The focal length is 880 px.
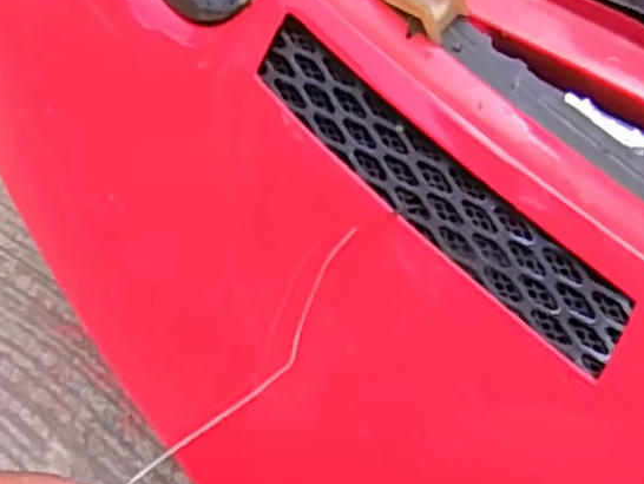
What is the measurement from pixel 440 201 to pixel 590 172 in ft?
0.24

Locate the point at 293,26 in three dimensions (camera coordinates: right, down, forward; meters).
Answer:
(-0.014, -0.108, 0.433)

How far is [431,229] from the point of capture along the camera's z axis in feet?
1.35

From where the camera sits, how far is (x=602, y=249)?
0.38 m

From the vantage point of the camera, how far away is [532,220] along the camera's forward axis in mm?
389

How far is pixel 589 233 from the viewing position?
0.38 meters

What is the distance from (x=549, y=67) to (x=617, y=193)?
0.08 meters

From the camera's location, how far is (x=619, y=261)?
0.38 meters

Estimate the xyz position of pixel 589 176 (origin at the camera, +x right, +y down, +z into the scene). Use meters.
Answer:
(0.126, -0.031, 0.407)

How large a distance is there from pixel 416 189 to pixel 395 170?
0.047ft

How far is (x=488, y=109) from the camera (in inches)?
16.70

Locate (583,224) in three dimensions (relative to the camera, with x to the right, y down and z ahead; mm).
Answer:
(115, -8, 381)

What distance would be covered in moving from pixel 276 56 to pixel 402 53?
0.211 feet

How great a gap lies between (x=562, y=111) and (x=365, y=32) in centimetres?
10.9

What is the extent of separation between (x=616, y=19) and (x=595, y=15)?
11 millimetres

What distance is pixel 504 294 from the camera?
0.40m

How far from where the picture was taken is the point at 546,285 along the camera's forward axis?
38.9cm

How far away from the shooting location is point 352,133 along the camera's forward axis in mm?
426
